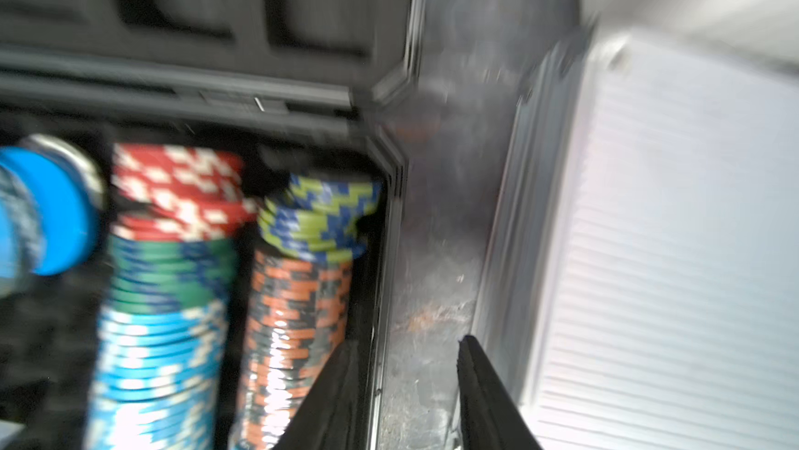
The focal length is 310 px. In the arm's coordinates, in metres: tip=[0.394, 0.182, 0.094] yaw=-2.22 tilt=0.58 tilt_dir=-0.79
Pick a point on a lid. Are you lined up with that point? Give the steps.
Lid: at (146, 28)
Spot straight below the gripper: (393, 303)
Error right in the image ≈ -0.103 m
Error up in the image ≈ 0.113 m
Image right, in the arm's axes = (cos(yaw), sin(yaw)) = (cos(-2.22), sin(-2.22)) = (-0.605, -0.797)
Image up, in the arm's axes = (-sin(yaw), cos(yaw)) = (0.797, -0.605)
Move = error right · image right + error up · image up = -0.103 · (-0.605, -0.797) + 0.113 · (0.797, -0.605) = (0.152, 0.014) m
Target = tip + move = (0.394, 0.182) + (0.152, 0.014) = (0.546, 0.196) m
Length of the move = √(0.152² + 0.014²) = 0.153 m
Lined up (within 0.02 m)? 0.153 ≥ 0.02, so no
